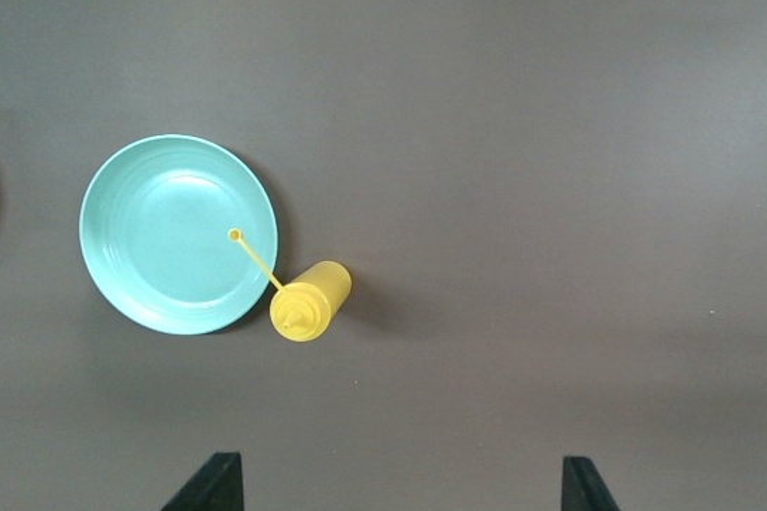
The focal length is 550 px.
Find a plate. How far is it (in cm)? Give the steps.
Pixel: (161, 206)
Opposite edges: (105, 162), (250, 307)
Size in the image = √((250 − 105)² + (307 − 162)²) = 205 px
Physical size ≈ 19.8 cm
Distance = focal length × physical size / size in the image = 550 × 19.8 / 205 = 53.1 cm
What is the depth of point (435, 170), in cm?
55.1
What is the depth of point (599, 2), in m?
0.528
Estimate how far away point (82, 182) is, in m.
0.558
